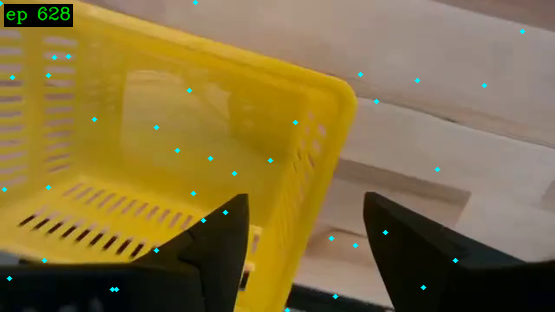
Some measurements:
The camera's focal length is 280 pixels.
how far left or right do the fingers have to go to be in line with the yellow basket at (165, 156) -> 8.6 centimeters to the left
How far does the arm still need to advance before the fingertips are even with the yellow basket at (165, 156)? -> 6.9 centimeters
